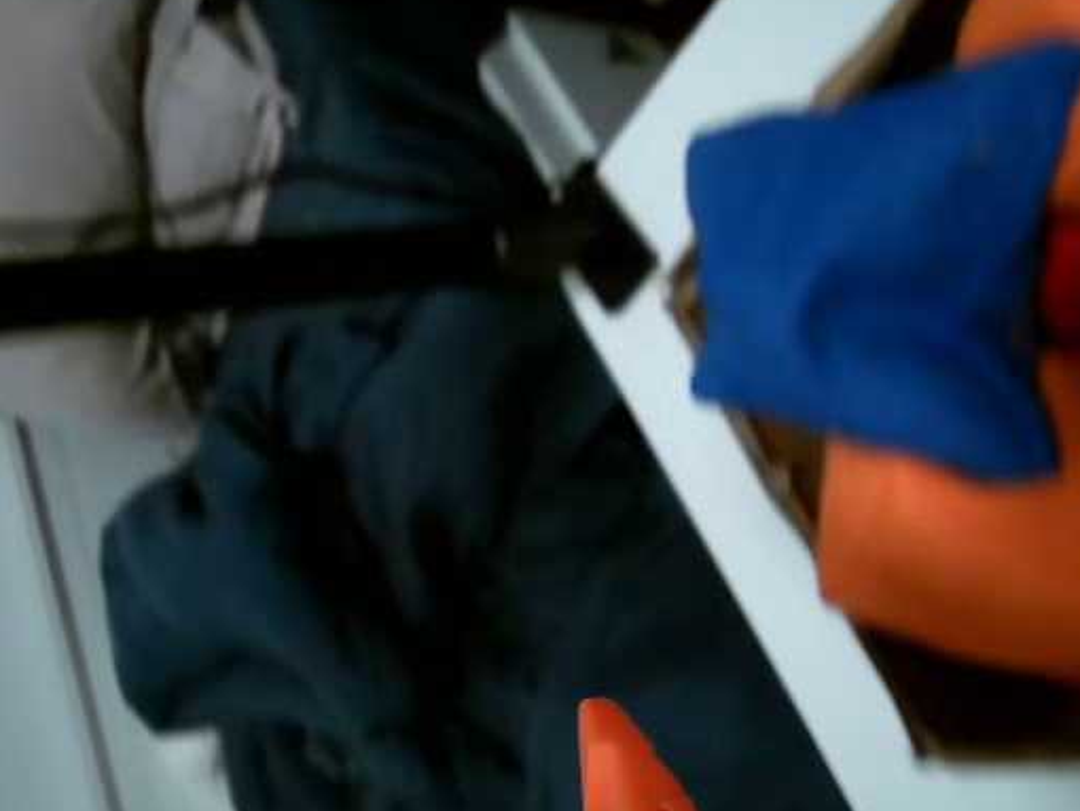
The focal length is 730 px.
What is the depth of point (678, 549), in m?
0.389
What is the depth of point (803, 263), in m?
0.138
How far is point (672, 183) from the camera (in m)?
0.266
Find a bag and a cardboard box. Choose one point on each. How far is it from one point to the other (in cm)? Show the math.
Bag: pixel (877, 280), depth ~ 13.3 cm
Cardboard box: pixel (774, 449), depth ~ 18.9 cm
Difference in the image plane ~ 3.8 cm
Depth difference = 18.9 - 13.3 = 5.6 cm
Total distance = sqrt(difference in the image plane**2 + depth difference**2) = sqrt(3.8**2 + 5.6**2) = 6.8 cm
